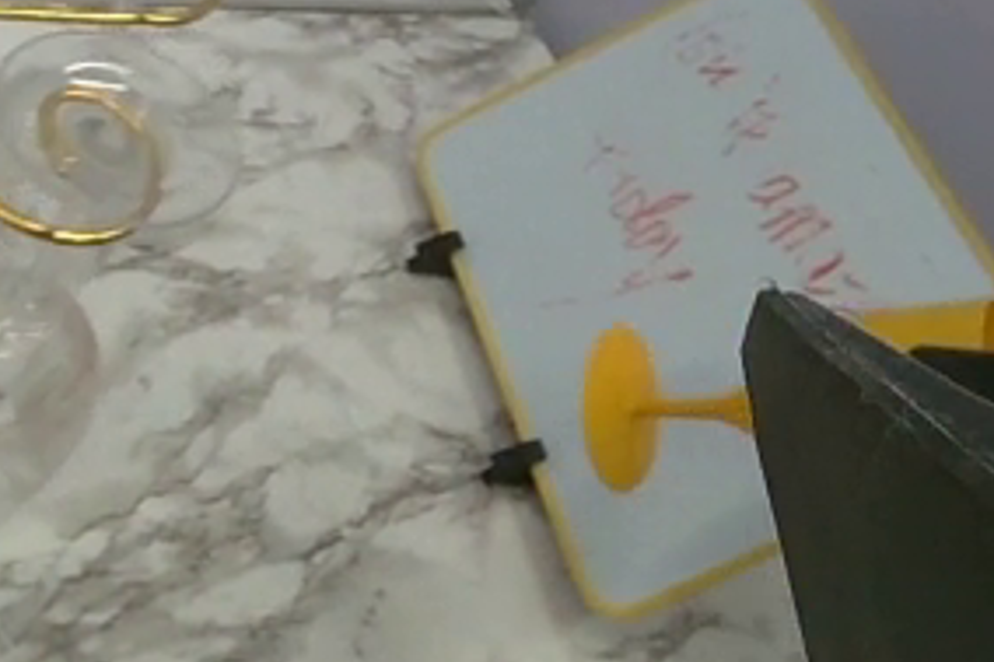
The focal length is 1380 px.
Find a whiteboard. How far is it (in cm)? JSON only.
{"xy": [712, 152], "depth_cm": 84.2}
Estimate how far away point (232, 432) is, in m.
0.743
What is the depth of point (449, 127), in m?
0.931
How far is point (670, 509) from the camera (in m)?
0.750
